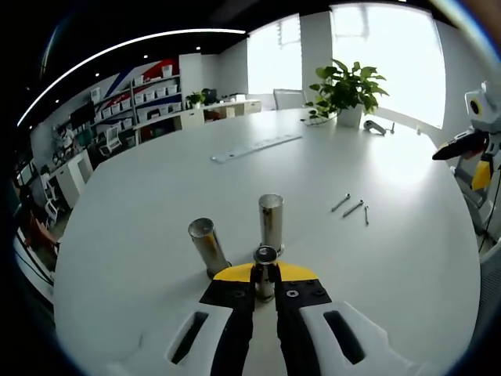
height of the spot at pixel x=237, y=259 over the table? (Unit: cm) 0.0 cm
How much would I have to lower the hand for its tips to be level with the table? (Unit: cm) 3.1 cm
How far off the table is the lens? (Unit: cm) 14.5 cm
